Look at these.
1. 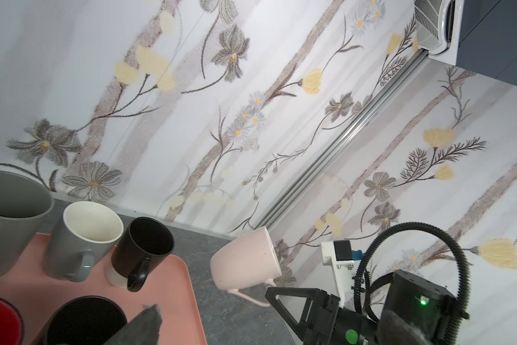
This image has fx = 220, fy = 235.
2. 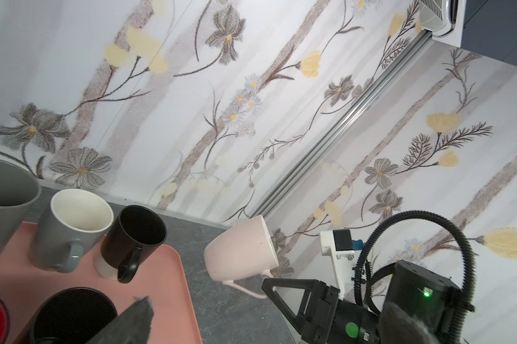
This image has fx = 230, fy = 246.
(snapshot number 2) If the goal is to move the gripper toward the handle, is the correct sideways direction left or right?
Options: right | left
left
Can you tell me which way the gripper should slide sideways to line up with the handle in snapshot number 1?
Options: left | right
left
